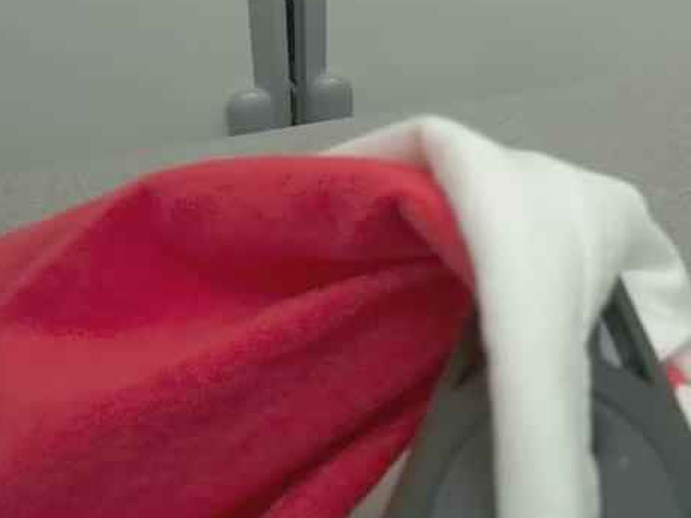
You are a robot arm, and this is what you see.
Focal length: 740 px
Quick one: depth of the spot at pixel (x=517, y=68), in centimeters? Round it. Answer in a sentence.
In this image, the depth of the spot at pixel (x=517, y=68) is roughly 76 centimeters.
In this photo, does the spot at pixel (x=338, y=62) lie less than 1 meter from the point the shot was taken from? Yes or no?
yes
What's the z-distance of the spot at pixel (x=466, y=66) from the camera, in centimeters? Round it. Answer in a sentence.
Relative to the camera, the spot at pixel (x=466, y=66) sits at a depth of 74 centimeters.
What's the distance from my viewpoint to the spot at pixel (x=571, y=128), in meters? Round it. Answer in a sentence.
The camera sees the spot at pixel (x=571, y=128) at a depth of 0.43 meters.
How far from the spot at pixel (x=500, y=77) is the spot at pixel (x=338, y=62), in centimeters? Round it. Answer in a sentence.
Measured point to point, the spot at pixel (x=338, y=62) and the spot at pixel (x=500, y=77) are 17 centimeters apart.
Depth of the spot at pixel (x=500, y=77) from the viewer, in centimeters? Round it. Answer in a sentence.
The distance from the camera to the spot at pixel (x=500, y=77) is 75 centimeters.
